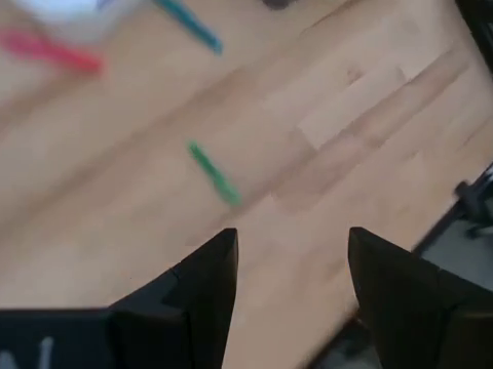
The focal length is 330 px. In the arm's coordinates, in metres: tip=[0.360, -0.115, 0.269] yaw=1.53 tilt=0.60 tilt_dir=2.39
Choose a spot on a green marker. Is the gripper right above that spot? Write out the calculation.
Green marker: pixel (227, 191)
Going straight down, the gripper lands at: (173, 227)
Gap right in the image ≈ 0.058 m
Gap up in the image ≈ 0.041 m
Image right, in the arm's axes = (cos(yaw), sin(yaw)) = (cos(1.53), sin(1.53)) = (0.041, 0.999)
Image up, in the arm's axes = (-sin(yaw), cos(yaw)) = (-0.999, 0.041)
Move = gap right × image right + gap up × image up = 0.058 × (0.041, 0.999) + 0.041 × (-0.999, 0.041) = (-0.039, 0.060) m
New position = tip + move = (0.360, -0.115) + (-0.039, 0.060) = (0.321, -0.055) m
Length of the move = √((-0.039)² + 0.060²) = 0.072 m
Lined up (within 0.02 m)? 0.072 ≥ 0.02, so no
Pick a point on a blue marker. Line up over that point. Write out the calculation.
Blue marker: pixel (209, 36)
Going straight down, the gripper lands at: (173, 227)
Gap right in the image ≈ 0.032 m
Gap up in the image ≈ 0.218 m
Image right, in the arm's axes = (cos(yaw), sin(yaw)) = (cos(1.53), sin(1.53)) = (0.041, 0.999)
Image up, in the arm's axes = (-sin(yaw), cos(yaw)) = (-0.999, 0.041)
Move = gap right × image right + gap up × image up = 0.032 × (0.041, 0.999) + 0.218 × (-0.999, 0.041) = (-0.216, 0.041) m
New position = tip + move = (0.360, -0.115) + (-0.216, 0.041) = (0.144, -0.074) m
Length of the move = √((-0.216)² + 0.041²) = 0.220 m
Lined up before moving (within 0.02 m)? 0.220 ≥ 0.02, so no
